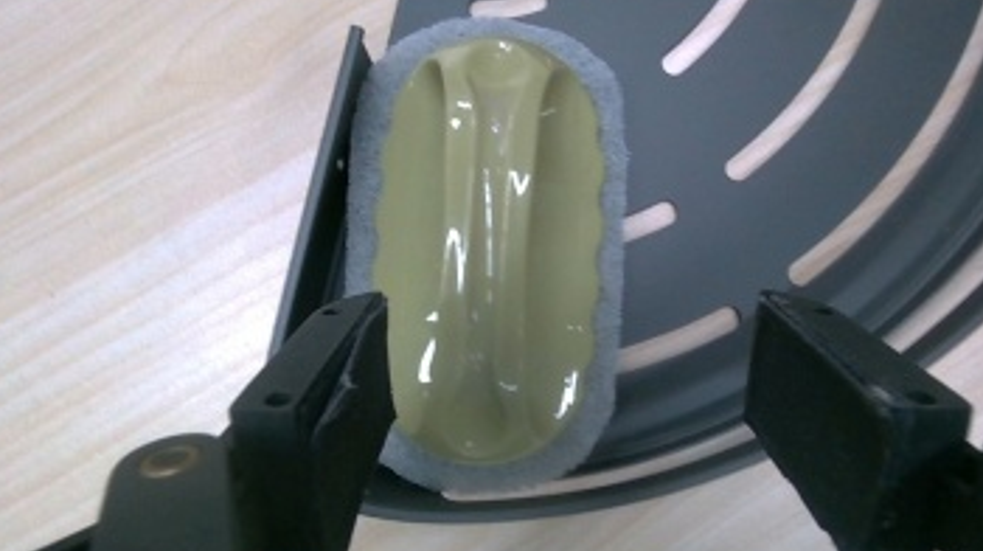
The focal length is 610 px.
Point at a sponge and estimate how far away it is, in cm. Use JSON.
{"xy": [487, 150], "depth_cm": 15.2}
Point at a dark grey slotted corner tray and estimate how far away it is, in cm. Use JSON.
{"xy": [748, 226], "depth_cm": 20.0}
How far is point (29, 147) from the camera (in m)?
0.191
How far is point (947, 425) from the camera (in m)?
0.067
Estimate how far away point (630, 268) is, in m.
0.199
